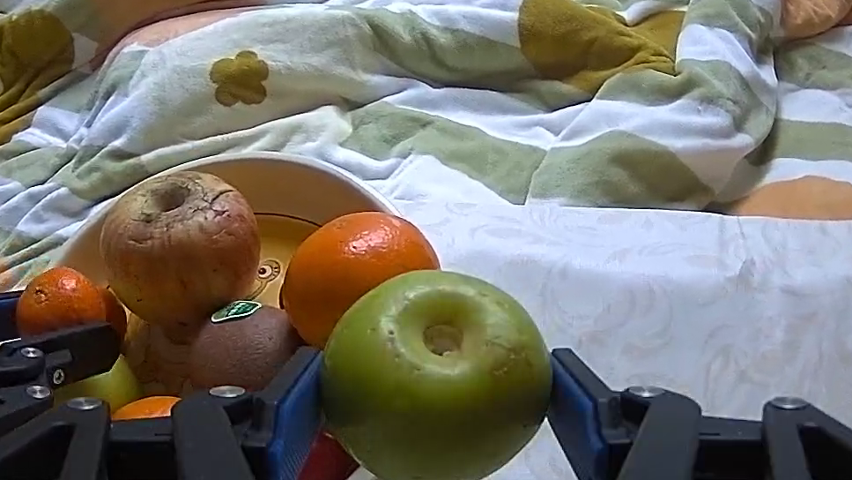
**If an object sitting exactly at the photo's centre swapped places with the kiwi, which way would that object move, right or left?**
Left

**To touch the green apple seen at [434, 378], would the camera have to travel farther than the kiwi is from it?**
No

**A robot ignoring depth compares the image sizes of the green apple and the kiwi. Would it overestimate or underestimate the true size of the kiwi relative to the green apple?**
Underestimate

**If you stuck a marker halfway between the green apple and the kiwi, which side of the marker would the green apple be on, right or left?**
Right

